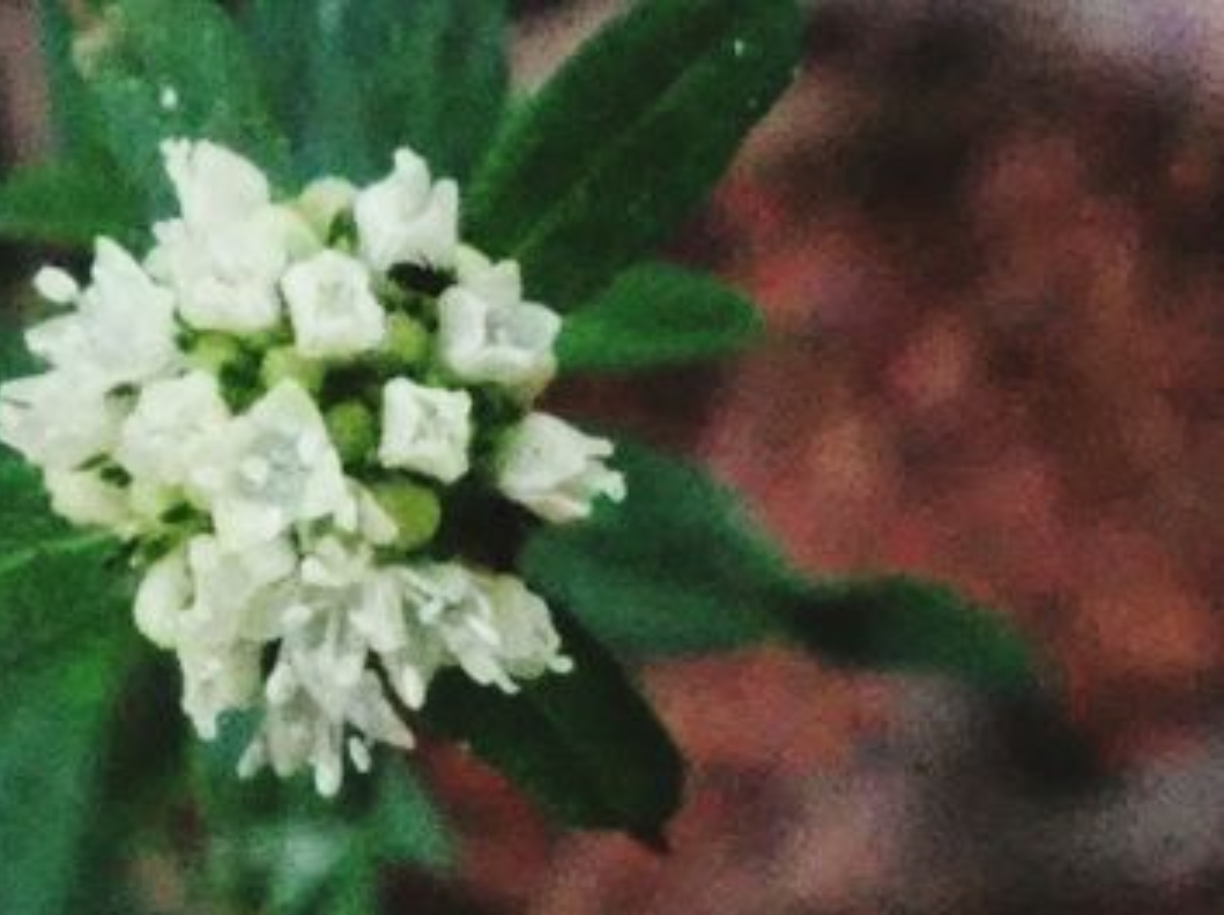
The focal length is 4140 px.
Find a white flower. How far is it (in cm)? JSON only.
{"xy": [213, 622], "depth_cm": 13.6}
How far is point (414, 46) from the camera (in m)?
0.163
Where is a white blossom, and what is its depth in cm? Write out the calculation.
Location: (265, 452)
Edge pixels: (161, 91), (410, 743)
Size in pixels = √((410 - 161)² + (743 - 91)²) = 698 px
Real size ≈ 2.3 cm
Depth = focal length × real size / size in pixels = 4140 × 2.3 / 698 = 13.6 cm
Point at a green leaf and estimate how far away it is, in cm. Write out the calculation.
Location: (747, 587)
Edge pixels: (535, 535), (1031, 663)
Size in pixels = √((1031 - 535)² + (663 - 535)²) = 512 px
Real size ≈ 2.2 cm
Depth = focal length × real size / size in pixels = 4140 × 2.2 / 512 = 17.8 cm
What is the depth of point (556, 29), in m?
0.241
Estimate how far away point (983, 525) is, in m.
0.239
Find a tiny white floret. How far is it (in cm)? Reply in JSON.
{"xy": [556, 469], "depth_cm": 13.8}
